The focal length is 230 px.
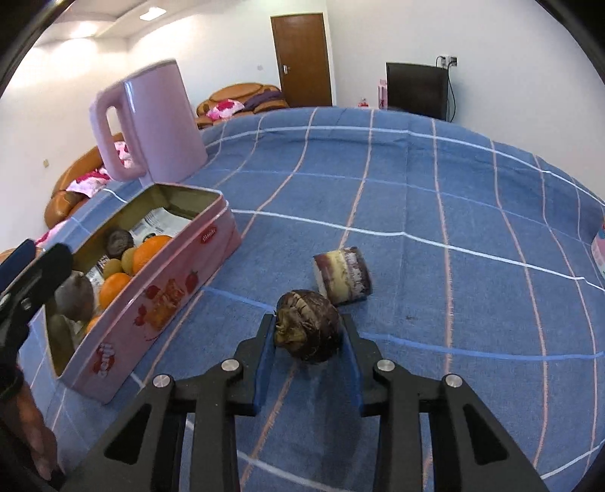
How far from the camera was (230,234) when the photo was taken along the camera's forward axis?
0.184m

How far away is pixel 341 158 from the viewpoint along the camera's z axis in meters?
0.279

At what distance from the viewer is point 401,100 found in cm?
140.4

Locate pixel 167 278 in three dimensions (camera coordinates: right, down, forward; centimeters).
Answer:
(-9.5, 1.2, 14.0)

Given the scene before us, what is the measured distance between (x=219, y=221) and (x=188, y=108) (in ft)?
0.932

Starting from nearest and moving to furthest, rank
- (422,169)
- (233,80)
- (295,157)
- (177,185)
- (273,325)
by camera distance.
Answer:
1. (273,325)
2. (177,185)
3. (422,169)
4. (295,157)
5. (233,80)

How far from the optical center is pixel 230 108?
2.621 meters

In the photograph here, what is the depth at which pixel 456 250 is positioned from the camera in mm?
166

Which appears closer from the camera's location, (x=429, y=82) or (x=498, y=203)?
(x=498, y=203)

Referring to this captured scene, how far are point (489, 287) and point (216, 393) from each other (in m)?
0.187

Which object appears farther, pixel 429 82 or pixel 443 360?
pixel 429 82

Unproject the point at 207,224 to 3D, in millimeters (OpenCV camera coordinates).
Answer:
(-73, -27, 160)

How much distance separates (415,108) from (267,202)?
170.3 cm

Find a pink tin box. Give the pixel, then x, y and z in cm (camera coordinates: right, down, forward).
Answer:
(182, 273), at (-8.8, 0.9, 15.0)

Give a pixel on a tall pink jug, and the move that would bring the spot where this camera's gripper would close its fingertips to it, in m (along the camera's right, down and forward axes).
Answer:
(151, 121), offset (-0.232, -0.245, 0.117)

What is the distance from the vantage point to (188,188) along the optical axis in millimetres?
195

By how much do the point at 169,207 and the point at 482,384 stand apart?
35.1 centimetres

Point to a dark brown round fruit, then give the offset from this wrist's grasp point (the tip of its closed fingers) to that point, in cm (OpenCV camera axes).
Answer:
(308,326), offset (0.0, -0.7, -2.7)

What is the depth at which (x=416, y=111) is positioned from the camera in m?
1.287

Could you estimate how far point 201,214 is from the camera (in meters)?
0.155
